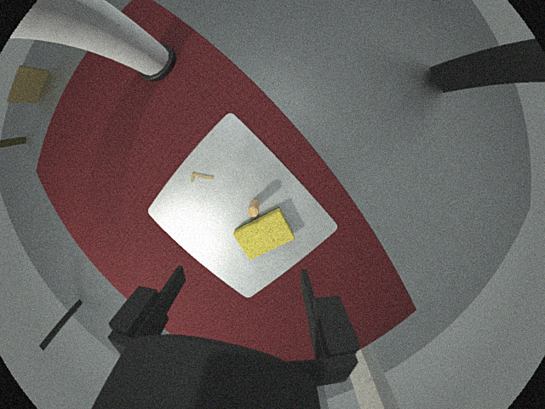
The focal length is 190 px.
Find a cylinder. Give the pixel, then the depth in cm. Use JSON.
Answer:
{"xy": [254, 208], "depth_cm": 34.7}

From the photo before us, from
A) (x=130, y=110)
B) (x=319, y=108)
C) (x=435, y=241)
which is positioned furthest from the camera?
(x=435, y=241)

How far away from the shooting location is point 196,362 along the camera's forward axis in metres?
0.032

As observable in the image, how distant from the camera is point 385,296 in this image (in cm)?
50.2

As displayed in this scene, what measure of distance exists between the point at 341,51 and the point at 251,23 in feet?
2.161

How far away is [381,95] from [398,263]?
148.2cm

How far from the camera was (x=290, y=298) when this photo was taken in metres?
0.479

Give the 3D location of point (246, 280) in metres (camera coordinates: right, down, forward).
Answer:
(-0.065, 0.190, 0.455)

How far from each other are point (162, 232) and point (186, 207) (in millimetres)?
101

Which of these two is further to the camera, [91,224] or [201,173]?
[91,224]

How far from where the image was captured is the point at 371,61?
1019mm

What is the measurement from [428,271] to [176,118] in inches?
98.51

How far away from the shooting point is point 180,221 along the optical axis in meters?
0.405

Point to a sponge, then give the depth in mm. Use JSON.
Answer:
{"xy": [264, 233], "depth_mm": 389}

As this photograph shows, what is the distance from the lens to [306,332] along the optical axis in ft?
1.741

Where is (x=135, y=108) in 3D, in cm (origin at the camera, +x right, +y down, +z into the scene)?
(-31.2, -21.8, 32.6)

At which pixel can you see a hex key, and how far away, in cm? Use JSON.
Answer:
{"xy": [199, 175], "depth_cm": 37.3}

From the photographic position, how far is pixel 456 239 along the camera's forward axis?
1500mm

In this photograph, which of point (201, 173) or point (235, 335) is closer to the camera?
point (201, 173)

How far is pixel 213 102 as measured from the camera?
33.8 cm
